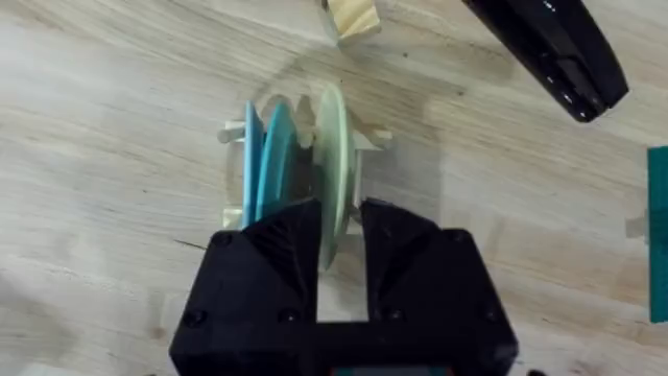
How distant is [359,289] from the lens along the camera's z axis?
32.8 centimetres

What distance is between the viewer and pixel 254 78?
11.62 inches

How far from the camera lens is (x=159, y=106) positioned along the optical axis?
0.294 meters

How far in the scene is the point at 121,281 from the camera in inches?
12.42

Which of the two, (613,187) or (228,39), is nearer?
(228,39)

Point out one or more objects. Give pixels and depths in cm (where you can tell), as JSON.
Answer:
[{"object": "light blue plate", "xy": [252, 157]}, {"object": "black stapler", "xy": [553, 47], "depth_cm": 27.1}, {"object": "pale yellow plate", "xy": [334, 146]}, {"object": "darker teal plate", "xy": [279, 157]}, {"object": "rack", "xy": [232, 134], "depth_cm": 29.0}]

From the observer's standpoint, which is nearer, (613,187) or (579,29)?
(579,29)

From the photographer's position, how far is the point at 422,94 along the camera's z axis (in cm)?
30.4

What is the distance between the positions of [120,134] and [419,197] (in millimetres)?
243

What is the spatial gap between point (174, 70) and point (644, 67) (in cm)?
37.4

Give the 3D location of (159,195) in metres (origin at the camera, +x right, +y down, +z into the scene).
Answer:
(-0.144, 0.011, 0.306)

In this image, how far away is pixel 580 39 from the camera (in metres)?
0.254

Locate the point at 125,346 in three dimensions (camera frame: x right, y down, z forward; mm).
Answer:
(-182, 140, 325)

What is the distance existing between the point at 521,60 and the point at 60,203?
38.2 cm

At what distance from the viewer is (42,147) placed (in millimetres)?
295

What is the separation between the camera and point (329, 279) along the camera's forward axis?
0.325 meters

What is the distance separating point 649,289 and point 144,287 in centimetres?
44.3

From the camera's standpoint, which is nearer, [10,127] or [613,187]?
[10,127]
